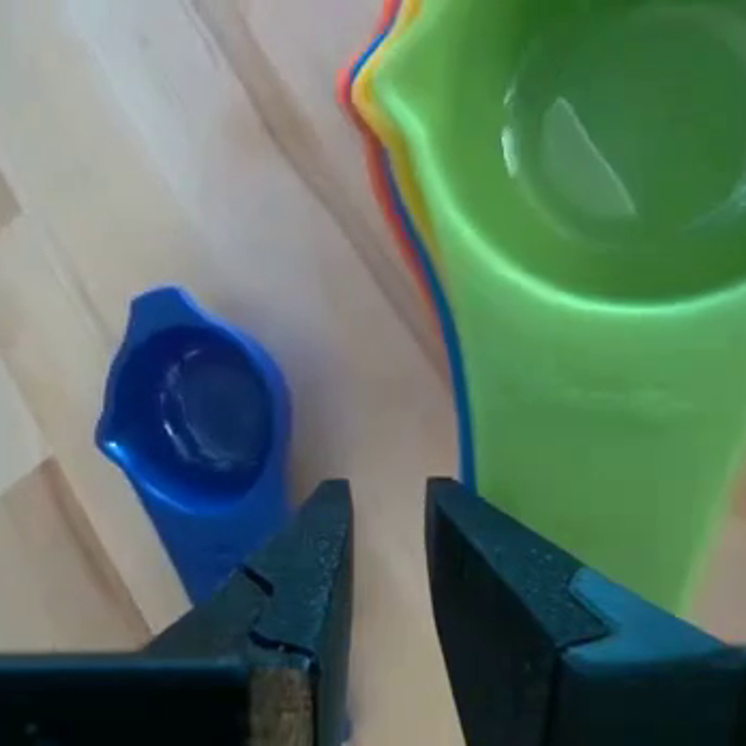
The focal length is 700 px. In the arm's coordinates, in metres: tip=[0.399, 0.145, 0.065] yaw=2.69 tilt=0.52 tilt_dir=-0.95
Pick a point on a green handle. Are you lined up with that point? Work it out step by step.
Green handle: at (605, 464)
Going straight down, the gripper lands at: (500, 434)
Offset right in the picture: about 0.029 m
Offset up in the picture: about 0.006 m (measured in the arm's xy plane; from this camera angle, the point appears below the landing spot)
Picture right, in the arm's axes = (cos(yaw), sin(yaw)) = (cos(2.69), sin(2.69)) = (-0.900, 0.436)
Picture up, in the arm's axes = (-sin(yaw), cos(yaw)) = (-0.436, -0.900)
Move = offset right * picture right + offset up * picture up = 0.029 * (-0.900, 0.436) + 0.006 * (-0.436, -0.900) = (-0.029, 0.007) m
Goal = tip + move = (0.399, 0.145) + (-0.029, 0.007) = (0.370, 0.152) m
Length of the move = sqrt((-0.029)^2 + 0.007^2) = 0.030 m
Lined up (within 0.02 m)? 0.030 >= 0.02, so no
